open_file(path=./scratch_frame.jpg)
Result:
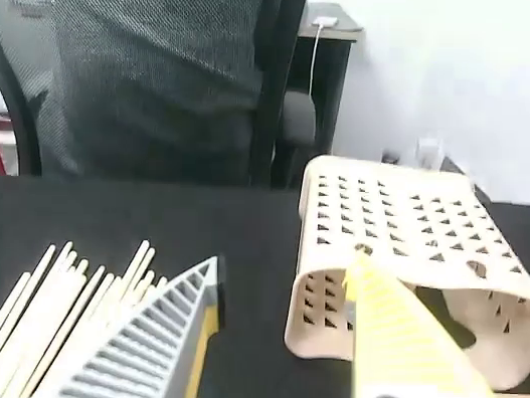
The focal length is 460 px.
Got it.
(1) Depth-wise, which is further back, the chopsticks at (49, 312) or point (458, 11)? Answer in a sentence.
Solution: Seen from the camera, of the chopsticks at (49, 312) and point (458, 11) the further one is point (458, 11).
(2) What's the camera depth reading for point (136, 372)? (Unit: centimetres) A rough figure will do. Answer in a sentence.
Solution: The distance from the camera to point (136, 372) is 8 cm.
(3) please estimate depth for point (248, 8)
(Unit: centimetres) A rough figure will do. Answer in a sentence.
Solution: Looking through the camera, point (248, 8) is about 61 cm away.
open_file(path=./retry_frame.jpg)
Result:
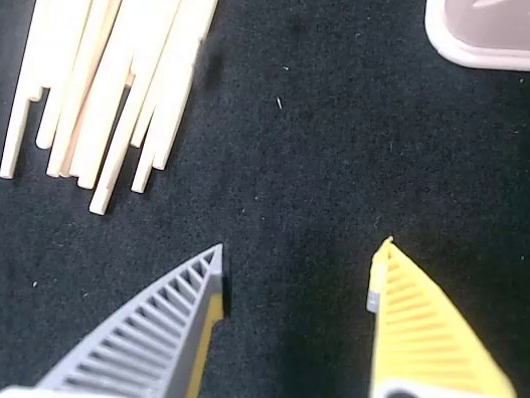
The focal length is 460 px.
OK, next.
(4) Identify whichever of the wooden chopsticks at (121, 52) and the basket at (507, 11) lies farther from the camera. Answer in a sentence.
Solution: Of the wooden chopsticks at (121, 52) and the basket at (507, 11), the more distant from the viewpoint is the wooden chopsticks.
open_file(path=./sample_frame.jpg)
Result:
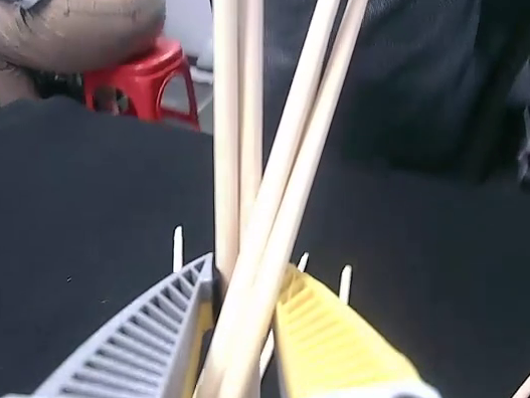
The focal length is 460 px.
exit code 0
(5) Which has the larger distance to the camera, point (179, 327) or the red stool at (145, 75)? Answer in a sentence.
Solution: Depth comparison of point (179, 327) and the red stool at (145, 75): the farther is the red stool at (145, 75).
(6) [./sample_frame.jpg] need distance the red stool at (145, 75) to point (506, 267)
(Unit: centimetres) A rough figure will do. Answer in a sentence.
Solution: In the real scene, the red stool at (145, 75) and point (506, 267) are separated by 119 cm, point to point.
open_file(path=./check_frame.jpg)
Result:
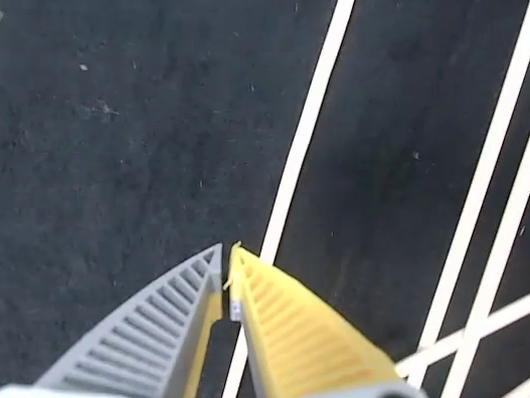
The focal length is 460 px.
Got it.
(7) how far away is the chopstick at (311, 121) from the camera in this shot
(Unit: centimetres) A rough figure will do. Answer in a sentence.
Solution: The z-distance from the camera to the chopstick at (311, 121) is 17 cm.
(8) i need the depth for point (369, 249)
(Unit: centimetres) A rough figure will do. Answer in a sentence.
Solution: The scene depth at point (369, 249) is 18 cm.
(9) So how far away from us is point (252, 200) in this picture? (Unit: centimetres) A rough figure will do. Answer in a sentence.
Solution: Measured from the camera, point (252, 200) is 17 cm away.
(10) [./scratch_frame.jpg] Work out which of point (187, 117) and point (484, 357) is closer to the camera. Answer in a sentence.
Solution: Of point (187, 117) and point (484, 357), the camera is closer to point (484, 357).
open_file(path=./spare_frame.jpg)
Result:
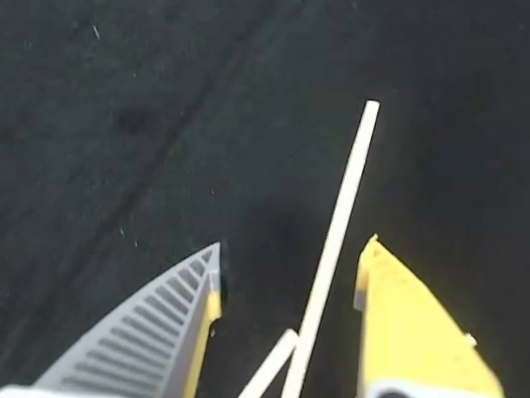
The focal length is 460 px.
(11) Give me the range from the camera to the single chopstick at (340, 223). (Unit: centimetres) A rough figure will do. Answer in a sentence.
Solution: In camera coordinates, the single chopstick at (340, 223) has a depth of 18 cm.
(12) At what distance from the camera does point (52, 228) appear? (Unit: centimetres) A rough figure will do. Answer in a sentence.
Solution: The range from the camera to point (52, 228) is 15 cm.
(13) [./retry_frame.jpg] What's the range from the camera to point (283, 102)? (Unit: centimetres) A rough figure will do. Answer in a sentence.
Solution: Point (283, 102) appears at a camera distance of 17 cm.
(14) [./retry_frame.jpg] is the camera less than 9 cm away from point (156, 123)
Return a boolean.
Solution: False
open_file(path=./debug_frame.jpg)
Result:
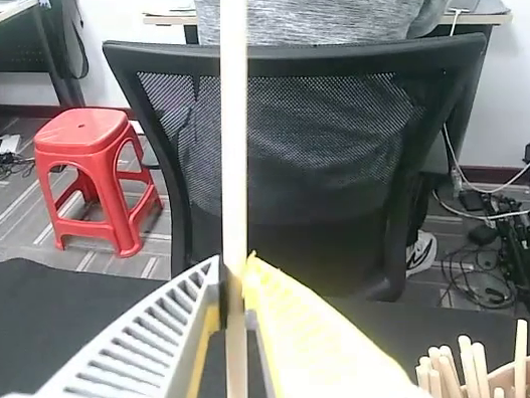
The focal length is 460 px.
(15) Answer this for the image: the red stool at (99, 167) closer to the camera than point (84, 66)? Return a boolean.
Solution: True
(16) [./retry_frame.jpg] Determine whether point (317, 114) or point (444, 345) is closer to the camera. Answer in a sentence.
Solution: Of the two, point (317, 114) and point (444, 345), the one nearest the camera is point (444, 345).
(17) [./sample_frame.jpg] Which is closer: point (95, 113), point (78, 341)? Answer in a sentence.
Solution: In the depth comparison of point (95, 113) and point (78, 341), the closer one is point (78, 341).
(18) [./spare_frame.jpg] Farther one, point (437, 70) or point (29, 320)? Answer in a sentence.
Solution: Of the pair point (437, 70) and point (29, 320), the one farther out is point (437, 70).
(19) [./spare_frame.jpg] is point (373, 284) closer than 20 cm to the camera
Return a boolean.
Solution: True
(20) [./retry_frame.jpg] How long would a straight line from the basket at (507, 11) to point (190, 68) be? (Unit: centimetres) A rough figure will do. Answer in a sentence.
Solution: The segment joining the basket at (507, 11) and point (190, 68) has a length of 11 cm.
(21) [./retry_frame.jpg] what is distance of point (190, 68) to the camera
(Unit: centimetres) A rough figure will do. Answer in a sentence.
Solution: Point (190, 68) appears at a camera distance of 18 cm.
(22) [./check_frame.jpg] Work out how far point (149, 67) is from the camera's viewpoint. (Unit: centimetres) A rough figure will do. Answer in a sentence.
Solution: The camera is separated from point (149, 67) by 16 cm.
